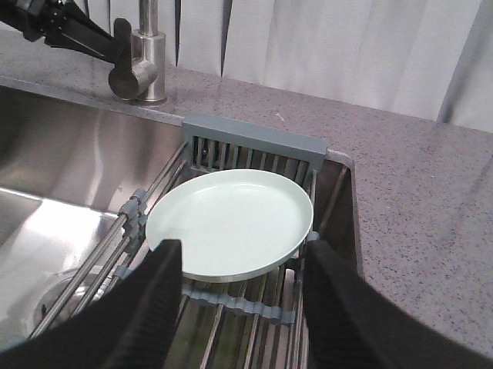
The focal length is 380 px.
To line the hand up with the tall steel faucet, how far left or right, and how far up or down (millimeters)? That's 132 mm to the left and 13 mm up.
Is the gap between the fingertips and the plate smaller than 430 mm? yes
